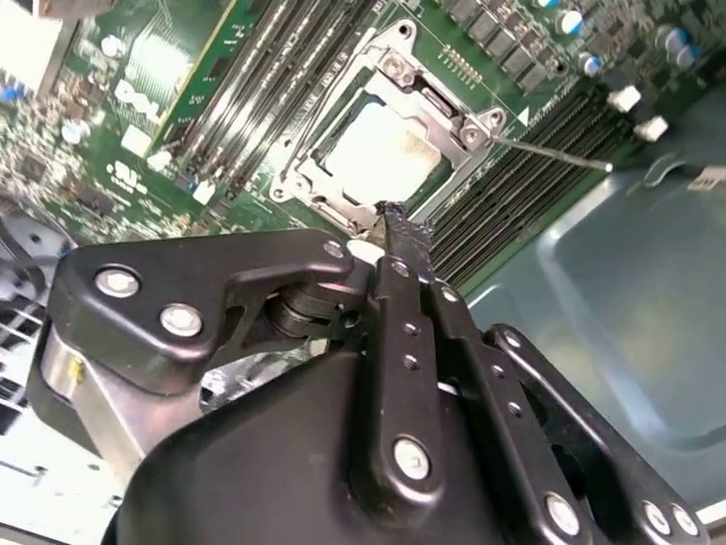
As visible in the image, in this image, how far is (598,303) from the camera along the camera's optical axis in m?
0.187

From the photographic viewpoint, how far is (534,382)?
0.105 metres

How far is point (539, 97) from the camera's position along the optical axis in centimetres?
19.9

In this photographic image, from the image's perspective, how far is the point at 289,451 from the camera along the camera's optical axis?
2.49 inches

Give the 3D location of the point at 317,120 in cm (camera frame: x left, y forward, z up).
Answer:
(2.0, 20.3, 6.8)

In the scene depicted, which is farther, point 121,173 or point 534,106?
point 121,173

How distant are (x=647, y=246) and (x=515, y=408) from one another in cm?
13.7

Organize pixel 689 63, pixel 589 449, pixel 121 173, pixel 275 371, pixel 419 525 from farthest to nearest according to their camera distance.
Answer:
pixel 275 371 → pixel 121 173 → pixel 689 63 → pixel 589 449 → pixel 419 525

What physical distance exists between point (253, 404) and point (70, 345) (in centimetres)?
3.0

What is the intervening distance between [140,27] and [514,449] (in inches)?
8.21

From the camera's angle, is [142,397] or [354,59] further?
[354,59]

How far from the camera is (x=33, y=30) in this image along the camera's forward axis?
0.179 metres

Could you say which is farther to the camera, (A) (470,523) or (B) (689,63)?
(B) (689,63)

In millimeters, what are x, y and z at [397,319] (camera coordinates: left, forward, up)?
(-8, 94, -10)

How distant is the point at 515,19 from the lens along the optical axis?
18.1cm

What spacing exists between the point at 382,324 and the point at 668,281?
0.443 ft

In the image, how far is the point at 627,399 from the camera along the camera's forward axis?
153 mm

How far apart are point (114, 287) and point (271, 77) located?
5.91 inches

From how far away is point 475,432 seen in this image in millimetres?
81

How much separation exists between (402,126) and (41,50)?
6.04 inches

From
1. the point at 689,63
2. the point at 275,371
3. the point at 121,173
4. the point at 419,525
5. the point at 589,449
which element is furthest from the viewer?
the point at 275,371

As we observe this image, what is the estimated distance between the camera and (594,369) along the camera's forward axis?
17.0 cm

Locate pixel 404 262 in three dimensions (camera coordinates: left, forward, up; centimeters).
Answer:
(-1.2, 12.4, 0.2)
